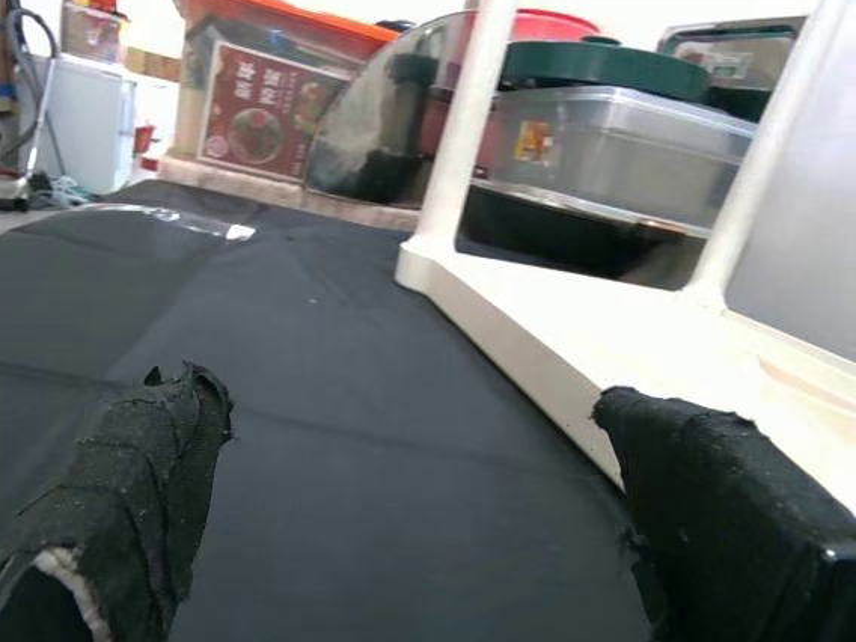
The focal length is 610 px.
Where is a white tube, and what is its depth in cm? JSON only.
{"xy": [455, 160], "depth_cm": 53.8}
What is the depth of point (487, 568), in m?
0.218
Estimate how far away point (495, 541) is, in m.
0.235
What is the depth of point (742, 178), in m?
0.591
